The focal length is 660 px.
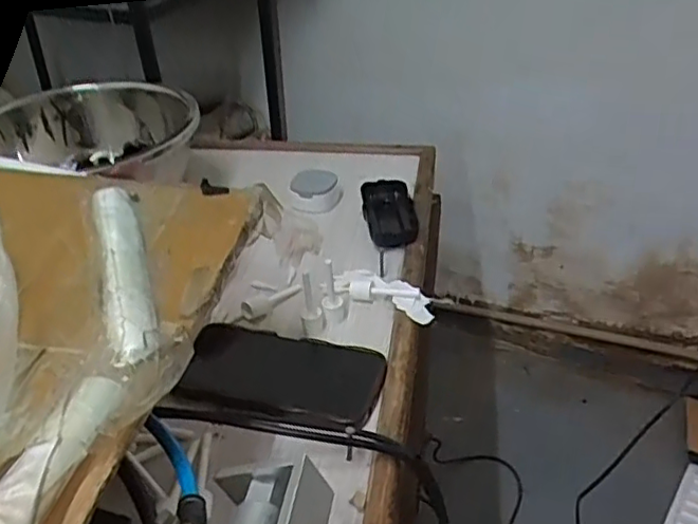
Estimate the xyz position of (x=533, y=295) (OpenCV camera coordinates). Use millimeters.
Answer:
(448, 81, 1598)

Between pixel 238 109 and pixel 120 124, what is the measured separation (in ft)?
2.535

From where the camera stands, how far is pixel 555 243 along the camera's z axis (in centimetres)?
147.6

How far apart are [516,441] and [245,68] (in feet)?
3.307

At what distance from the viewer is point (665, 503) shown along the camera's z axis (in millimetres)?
1264

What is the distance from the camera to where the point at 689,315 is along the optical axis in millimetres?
1409

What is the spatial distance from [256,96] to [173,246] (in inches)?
45.62

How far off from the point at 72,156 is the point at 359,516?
1.827ft

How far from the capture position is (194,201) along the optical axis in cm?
47.2

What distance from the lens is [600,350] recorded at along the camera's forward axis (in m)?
1.561

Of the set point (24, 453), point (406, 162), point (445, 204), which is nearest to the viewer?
point (24, 453)

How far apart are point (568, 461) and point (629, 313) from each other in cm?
36.4

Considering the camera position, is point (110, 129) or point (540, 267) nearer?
point (110, 129)

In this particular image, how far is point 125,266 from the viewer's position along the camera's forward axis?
1.302ft

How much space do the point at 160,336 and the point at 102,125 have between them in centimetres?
54.0

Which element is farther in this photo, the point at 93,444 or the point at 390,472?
the point at 390,472

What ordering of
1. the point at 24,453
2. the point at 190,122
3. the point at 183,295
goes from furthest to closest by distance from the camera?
the point at 190,122, the point at 183,295, the point at 24,453

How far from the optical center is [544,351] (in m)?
1.638

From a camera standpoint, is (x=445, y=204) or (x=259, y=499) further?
(x=445, y=204)

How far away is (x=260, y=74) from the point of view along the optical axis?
4.827 feet

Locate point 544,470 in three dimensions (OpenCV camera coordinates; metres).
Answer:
(0.401, 0.430, 1.354)

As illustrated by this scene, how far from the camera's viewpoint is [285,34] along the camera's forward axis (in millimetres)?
1412

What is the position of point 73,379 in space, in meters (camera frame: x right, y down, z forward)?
(-0.144, 0.062, 0.345)
